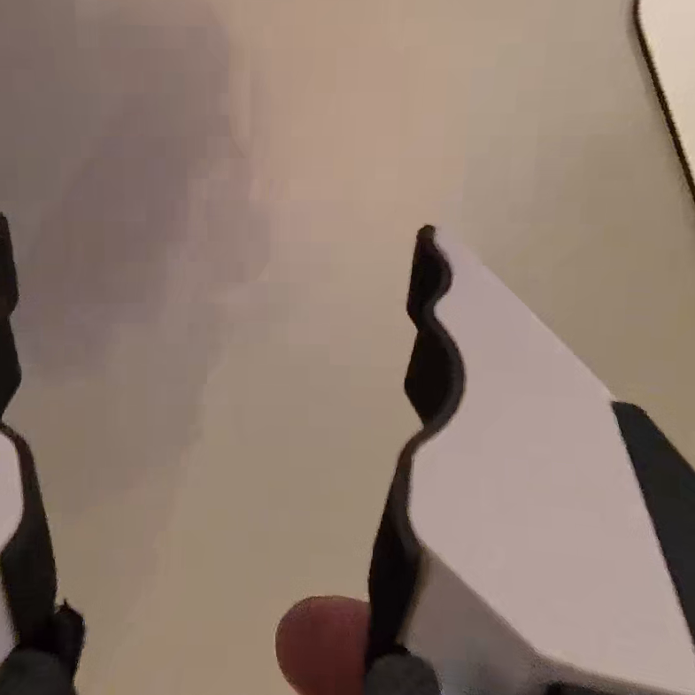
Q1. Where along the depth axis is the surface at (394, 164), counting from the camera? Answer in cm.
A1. Estimated at 30.7cm.

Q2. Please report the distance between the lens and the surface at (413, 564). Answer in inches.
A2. 2.9in.

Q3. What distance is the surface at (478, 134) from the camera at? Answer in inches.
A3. About 12.8in.

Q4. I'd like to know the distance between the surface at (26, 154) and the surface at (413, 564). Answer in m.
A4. I'd say 0.232m.

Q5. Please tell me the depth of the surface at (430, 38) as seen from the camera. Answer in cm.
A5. 32.2cm, roughly.

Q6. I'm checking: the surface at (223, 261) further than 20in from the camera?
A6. nope

